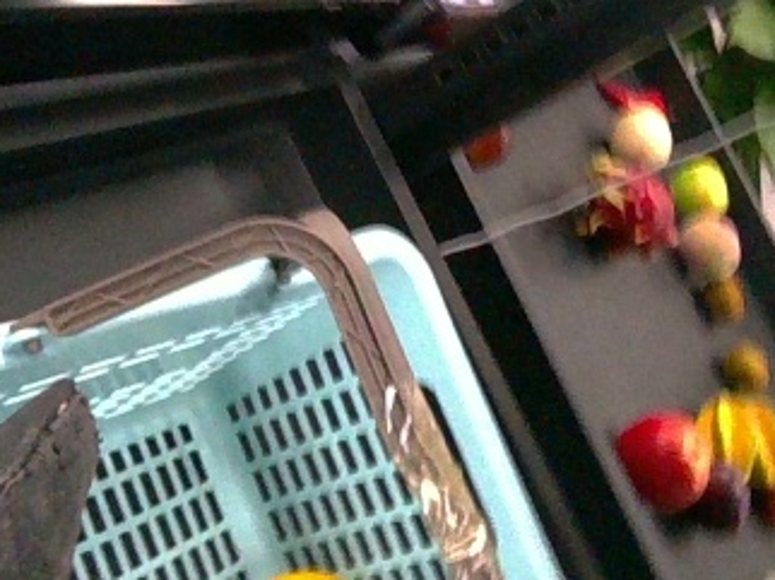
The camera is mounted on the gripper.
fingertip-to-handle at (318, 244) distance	245 mm.
